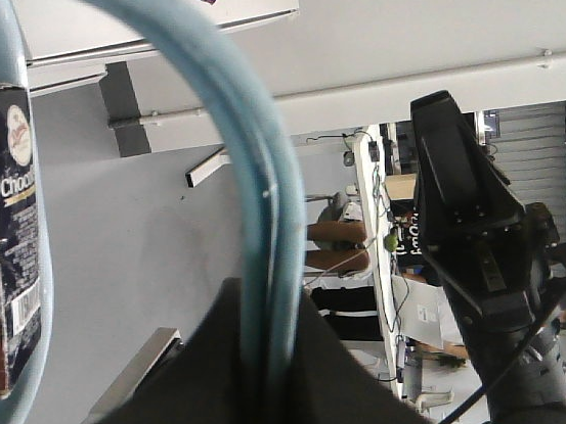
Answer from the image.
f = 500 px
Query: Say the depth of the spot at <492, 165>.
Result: approx. 30.3 cm
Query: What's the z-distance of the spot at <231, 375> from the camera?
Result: approx. 7.6 cm
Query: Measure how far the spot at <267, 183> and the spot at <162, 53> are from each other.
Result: approx. 2.7 cm
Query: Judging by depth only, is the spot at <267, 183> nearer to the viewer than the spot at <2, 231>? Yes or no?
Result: yes
